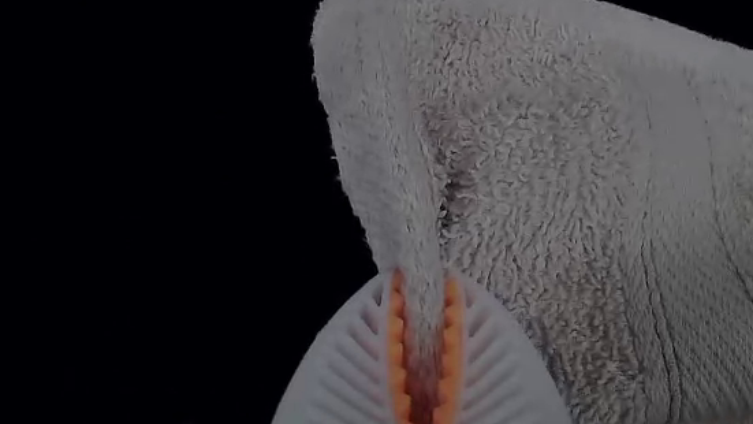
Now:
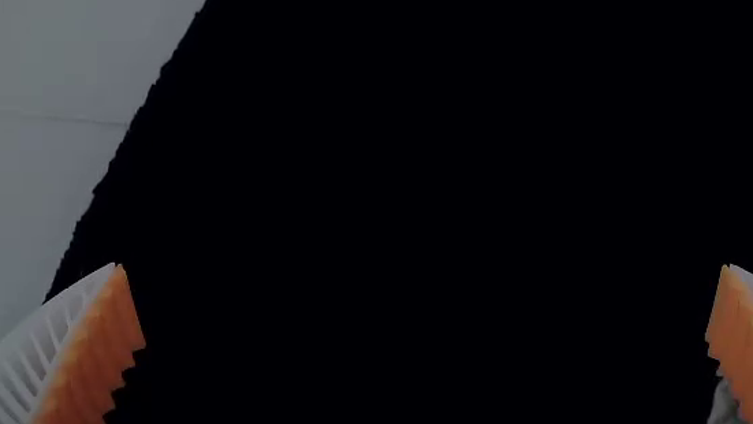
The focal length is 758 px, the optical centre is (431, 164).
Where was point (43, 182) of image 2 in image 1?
out of view
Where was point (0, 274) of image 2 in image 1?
out of view
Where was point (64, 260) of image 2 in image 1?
out of view
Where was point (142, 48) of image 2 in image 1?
out of view
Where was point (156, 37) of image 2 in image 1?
out of view
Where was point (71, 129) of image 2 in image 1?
out of view
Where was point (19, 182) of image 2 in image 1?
out of view
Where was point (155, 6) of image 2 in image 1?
out of view
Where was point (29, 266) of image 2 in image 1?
out of view
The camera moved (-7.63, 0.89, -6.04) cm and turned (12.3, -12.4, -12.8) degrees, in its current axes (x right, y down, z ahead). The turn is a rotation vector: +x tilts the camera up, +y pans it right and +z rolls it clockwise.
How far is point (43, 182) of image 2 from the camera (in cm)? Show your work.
Match in image 1: out of view, so can't triangulate
Depth by eye ≈ 31.6 cm
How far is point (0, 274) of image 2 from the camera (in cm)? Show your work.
Match in image 1: out of view, so can't triangulate
Depth by eye ≈ 28.3 cm
